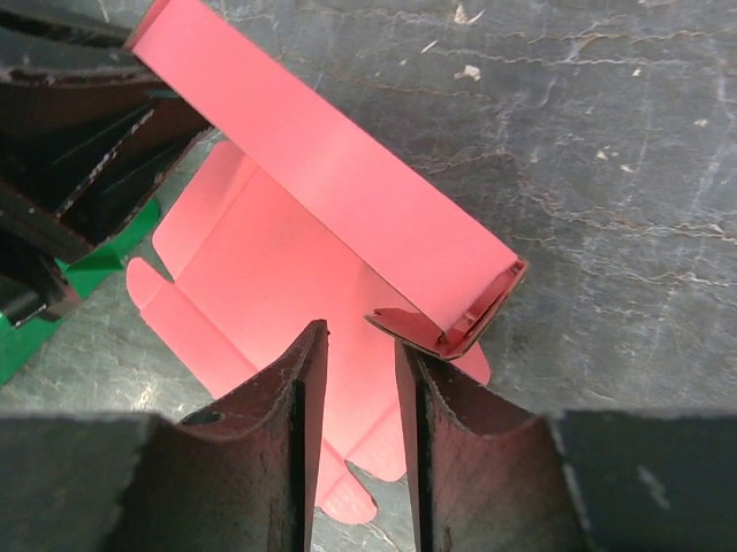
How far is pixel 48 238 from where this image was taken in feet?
0.412

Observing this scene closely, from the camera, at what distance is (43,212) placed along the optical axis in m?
0.119

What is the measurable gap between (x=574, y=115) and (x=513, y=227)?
5.0 cm

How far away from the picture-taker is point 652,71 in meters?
0.170

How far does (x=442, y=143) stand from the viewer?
199mm

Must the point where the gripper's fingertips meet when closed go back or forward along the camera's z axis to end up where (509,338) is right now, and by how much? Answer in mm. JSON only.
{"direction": "forward", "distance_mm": 44}

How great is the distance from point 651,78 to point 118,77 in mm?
184

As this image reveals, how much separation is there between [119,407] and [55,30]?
0.224 meters

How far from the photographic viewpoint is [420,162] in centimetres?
20.2

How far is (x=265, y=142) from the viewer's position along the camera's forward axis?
0.116m

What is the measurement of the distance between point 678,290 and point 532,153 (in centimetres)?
7.8

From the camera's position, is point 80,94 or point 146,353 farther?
point 146,353

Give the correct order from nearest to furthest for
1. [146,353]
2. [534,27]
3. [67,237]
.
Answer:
1. [67,237]
2. [534,27]
3. [146,353]

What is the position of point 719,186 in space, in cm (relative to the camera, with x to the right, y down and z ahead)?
(13.1, -3.3, 16.5)

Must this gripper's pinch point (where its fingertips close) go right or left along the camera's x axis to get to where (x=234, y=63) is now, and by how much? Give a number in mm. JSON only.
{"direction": "left", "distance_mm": 33}

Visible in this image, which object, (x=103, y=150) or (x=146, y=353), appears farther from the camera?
(x=146, y=353)

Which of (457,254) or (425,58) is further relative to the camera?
(425,58)

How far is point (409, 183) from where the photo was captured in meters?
0.113

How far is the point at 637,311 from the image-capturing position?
17.6cm

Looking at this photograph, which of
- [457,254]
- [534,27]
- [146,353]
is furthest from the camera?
[146,353]

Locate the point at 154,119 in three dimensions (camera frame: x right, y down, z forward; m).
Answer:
(-0.065, -0.048, 0.137)

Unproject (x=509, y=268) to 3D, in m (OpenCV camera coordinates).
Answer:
(0.034, -0.002, 0.107)

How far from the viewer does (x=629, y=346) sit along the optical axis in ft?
0.584

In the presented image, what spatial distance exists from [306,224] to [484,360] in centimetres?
9.8

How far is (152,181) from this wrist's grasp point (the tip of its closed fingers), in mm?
87

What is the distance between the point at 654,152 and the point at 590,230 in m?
0.037

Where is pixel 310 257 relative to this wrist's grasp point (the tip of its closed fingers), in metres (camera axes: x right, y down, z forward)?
(-0.023, -0.027, 0.052)
